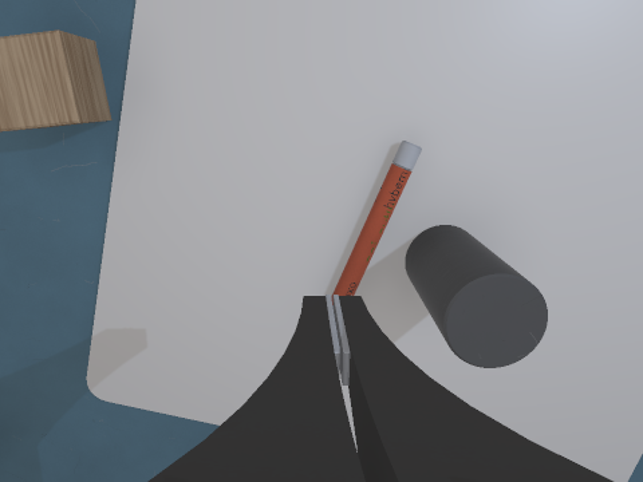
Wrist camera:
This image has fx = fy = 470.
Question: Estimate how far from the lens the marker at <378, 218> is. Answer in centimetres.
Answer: Around 25.0 cm.

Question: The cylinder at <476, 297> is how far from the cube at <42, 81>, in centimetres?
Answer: Around 20.5 cm.

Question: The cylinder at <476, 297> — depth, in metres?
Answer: Around 0.189 m.

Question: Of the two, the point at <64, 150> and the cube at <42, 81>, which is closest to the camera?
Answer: The cube at <42, 81>.

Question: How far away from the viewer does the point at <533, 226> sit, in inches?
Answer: Around 10.4 in.

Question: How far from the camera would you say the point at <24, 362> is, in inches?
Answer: Around 11.1 in.

